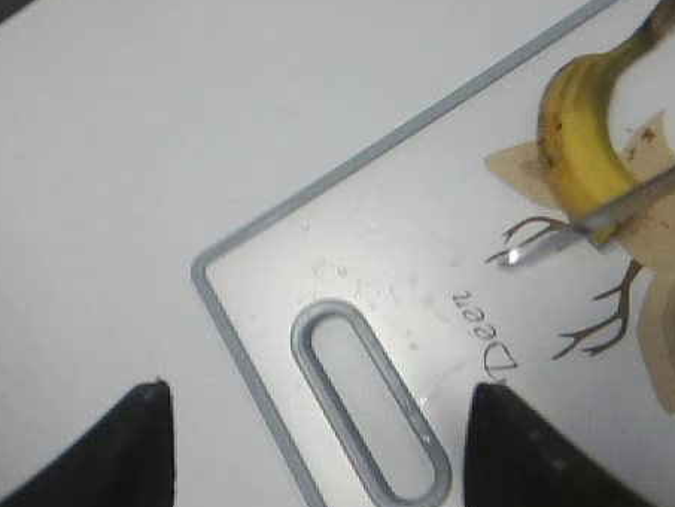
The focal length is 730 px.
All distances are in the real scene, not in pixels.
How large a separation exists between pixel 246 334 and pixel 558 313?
0.151m

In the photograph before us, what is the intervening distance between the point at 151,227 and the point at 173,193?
23 mm

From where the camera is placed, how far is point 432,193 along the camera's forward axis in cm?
36.7

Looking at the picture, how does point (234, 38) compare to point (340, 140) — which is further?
point (234, 38)

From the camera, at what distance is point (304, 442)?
1.167 ft

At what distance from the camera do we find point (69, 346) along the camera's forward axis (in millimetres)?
395

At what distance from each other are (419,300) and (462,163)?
7.2 centimetres

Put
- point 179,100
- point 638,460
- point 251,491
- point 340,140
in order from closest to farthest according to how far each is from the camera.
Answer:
point 638,460 → point 251,491 → point 340,140 → point 179,100

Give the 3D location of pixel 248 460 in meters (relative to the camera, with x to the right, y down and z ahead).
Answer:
(-0.044, 0.102, 0.363)

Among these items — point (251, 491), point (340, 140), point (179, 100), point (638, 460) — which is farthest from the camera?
point (179, 100)

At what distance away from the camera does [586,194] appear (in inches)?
12.72

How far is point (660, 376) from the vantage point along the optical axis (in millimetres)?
331

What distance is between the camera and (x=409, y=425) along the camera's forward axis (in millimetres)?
350

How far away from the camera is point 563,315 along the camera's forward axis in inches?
13.51

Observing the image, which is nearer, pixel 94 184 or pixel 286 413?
pixel 286 413

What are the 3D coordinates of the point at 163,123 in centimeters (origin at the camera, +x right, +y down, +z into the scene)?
(-9.9, -7.4, 41.1)

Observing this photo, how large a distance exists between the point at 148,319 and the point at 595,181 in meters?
0.232

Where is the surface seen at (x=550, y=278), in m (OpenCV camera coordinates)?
(0.099, 0.011, 0.348)

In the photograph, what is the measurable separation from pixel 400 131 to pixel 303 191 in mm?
58

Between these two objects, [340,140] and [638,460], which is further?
[340,140]

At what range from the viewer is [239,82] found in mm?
406

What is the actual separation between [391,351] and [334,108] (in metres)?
0.133

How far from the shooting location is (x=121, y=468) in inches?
3.62
